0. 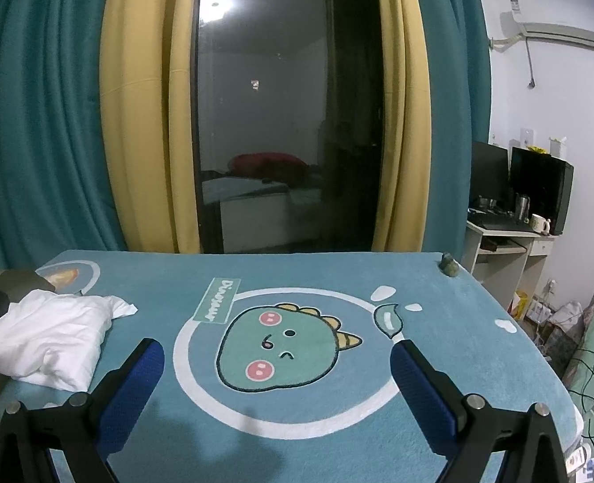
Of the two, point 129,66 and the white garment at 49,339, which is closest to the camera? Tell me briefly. The white garment at 49,339, I think.
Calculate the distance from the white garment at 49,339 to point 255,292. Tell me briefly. Best guess: 37.3 centimeters.
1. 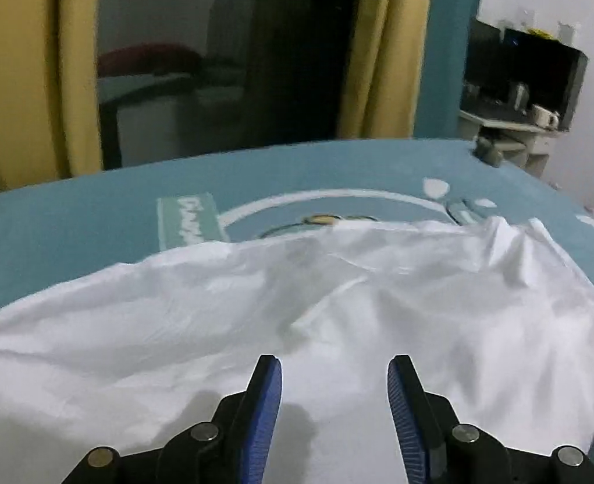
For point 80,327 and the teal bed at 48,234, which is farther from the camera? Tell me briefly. It would be the teal bed at 48,234.
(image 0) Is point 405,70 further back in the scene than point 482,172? no
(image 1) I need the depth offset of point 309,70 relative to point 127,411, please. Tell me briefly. Point 309,70 is 86.4 centimeters farther back.
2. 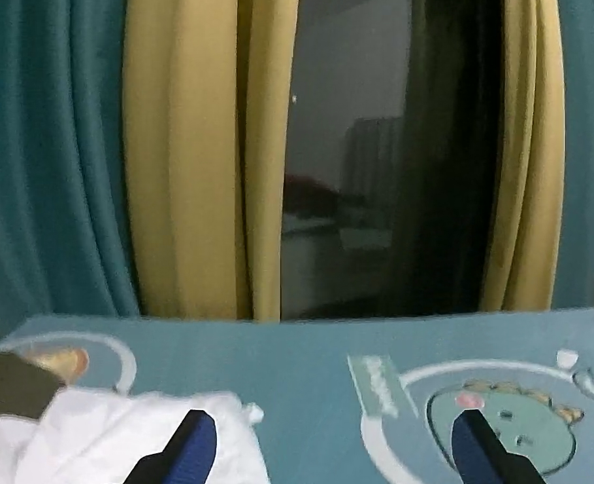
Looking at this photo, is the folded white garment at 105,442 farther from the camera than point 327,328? no
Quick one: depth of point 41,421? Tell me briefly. Maybe 25.3 centimeters.
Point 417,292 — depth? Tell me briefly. Close to 132.0 centimeters.
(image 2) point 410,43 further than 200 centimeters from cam no
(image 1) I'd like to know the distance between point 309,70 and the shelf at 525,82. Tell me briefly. The distance is about 106.2 centimeters.
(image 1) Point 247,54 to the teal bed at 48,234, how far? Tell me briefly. approx 92.1 centimeters
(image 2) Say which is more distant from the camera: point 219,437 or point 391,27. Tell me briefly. Point 391,27.
